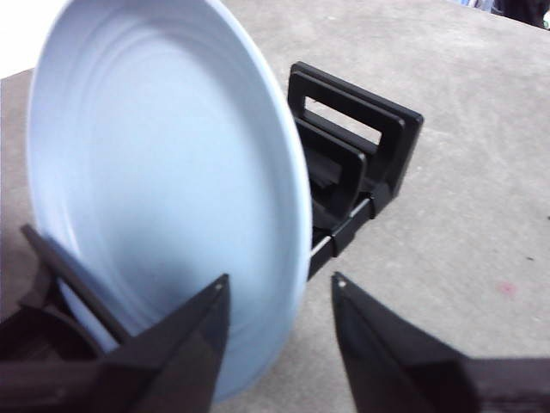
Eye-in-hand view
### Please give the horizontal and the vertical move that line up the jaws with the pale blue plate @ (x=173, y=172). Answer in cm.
5.1 centimeters to the left, 2.3 centimeters up

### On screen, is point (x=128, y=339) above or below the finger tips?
below

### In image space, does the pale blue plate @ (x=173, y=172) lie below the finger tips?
no

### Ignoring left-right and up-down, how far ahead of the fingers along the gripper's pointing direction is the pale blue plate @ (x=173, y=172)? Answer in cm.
6.3 centimeters

